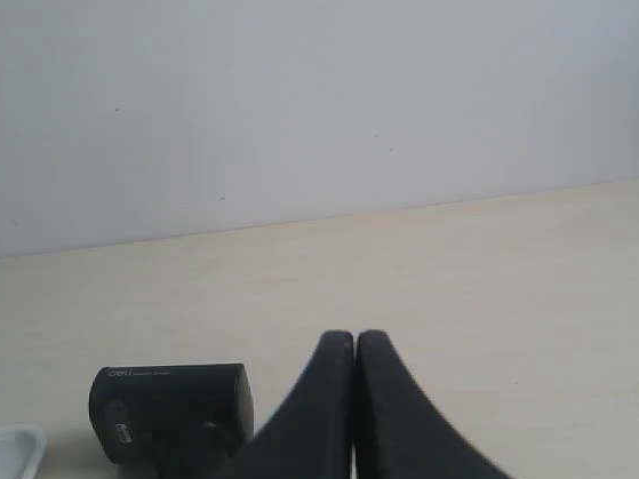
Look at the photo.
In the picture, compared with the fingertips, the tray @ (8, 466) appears lower.
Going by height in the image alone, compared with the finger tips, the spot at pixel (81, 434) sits lower.
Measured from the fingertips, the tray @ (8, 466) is 38.4 cm away.
